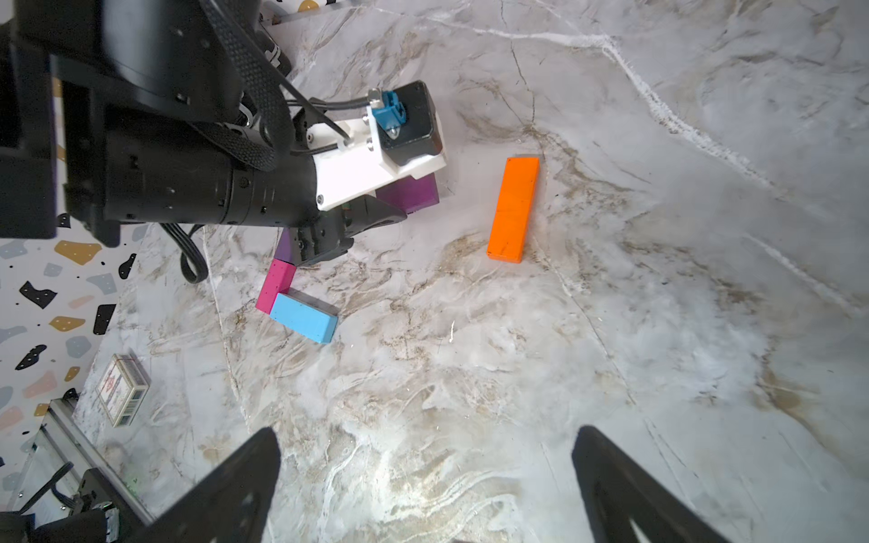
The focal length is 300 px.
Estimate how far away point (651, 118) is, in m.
0.252
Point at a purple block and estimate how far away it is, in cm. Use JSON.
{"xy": [282, 255], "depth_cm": 36.8}
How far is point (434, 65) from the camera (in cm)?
36.2
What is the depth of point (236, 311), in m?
0.400
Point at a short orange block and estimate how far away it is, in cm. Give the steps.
Pixel: (520, 172)
Edge pixels: (503, 261), (523, 157)
Span in the image = sqrt((523 - 503)**2 + (261 - 157)**2) = 106 px
Real span ~ 9.1 cm
Depth = focal length * real span / span in the image = 300 * 9.1 / 106 = 25.8 cm
